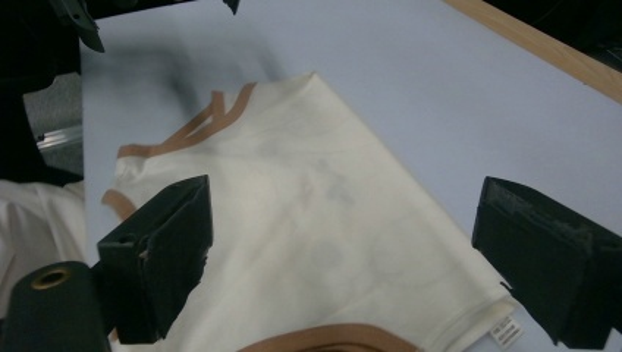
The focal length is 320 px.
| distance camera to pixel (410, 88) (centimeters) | 34.0 |
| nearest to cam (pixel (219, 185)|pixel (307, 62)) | pixel (219, 185) |
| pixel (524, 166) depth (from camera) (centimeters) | 27.1 |
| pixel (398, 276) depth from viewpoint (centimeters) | 21.1 |
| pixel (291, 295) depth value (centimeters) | 20.4 |
